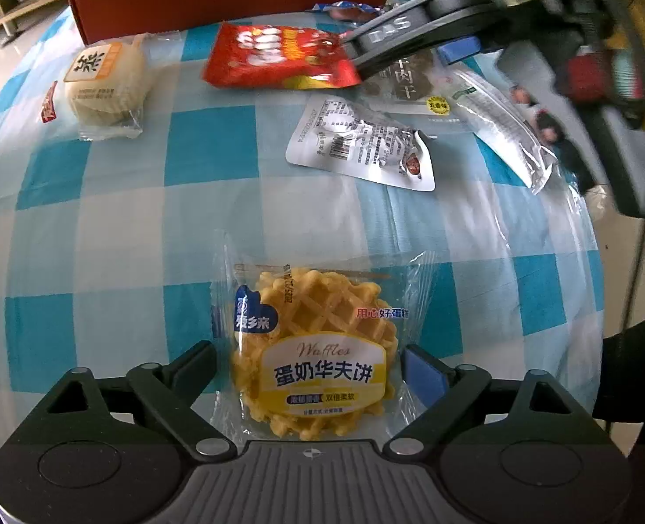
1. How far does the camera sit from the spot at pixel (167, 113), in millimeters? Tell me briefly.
184 mm.
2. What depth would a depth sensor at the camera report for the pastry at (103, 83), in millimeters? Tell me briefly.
Looks like 137 mm.
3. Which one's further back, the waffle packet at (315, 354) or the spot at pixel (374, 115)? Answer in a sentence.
The spot at pixel (374, 115) sits farther back.
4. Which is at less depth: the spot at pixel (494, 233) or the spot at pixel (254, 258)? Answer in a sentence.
The spot at pixel (254, 258) sits closer.
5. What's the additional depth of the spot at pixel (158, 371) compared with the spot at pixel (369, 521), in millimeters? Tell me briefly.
Estimated 56 mm.
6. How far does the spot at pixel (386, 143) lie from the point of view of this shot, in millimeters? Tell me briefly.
About 197 mm.
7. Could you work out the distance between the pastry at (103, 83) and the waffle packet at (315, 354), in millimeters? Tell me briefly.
About 186 mm, straight-line.
